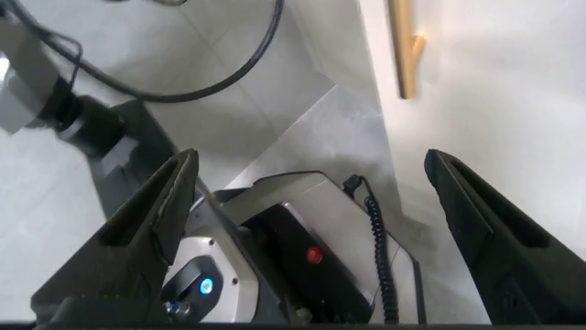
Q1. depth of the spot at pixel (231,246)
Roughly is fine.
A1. 0.43 metres

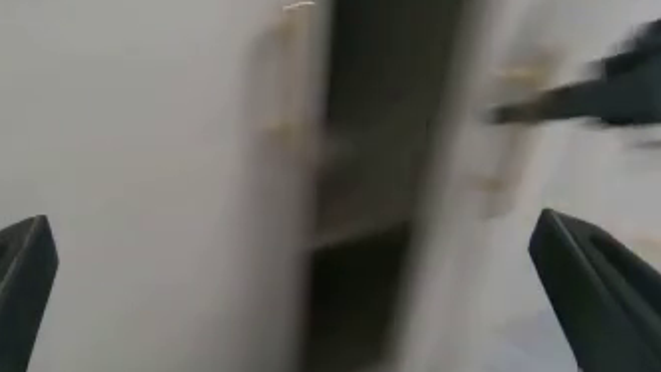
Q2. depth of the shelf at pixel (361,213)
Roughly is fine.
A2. 0.73 metres

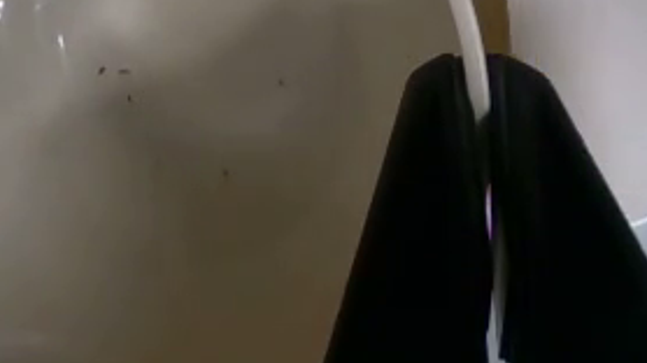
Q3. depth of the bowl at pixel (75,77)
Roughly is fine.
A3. 0.20 metres

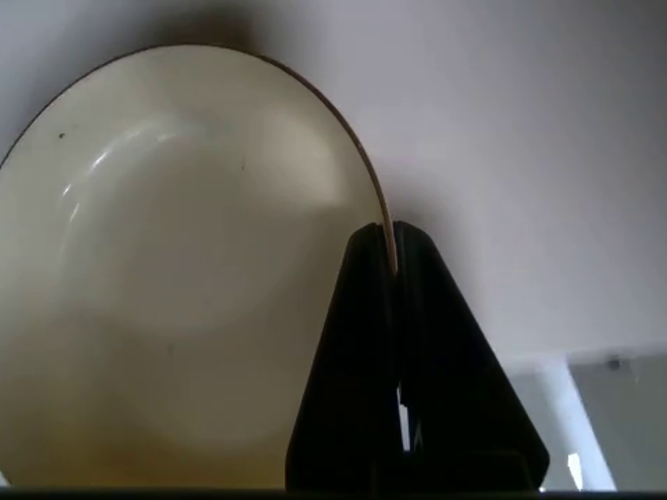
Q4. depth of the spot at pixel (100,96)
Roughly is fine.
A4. 0.17 metres

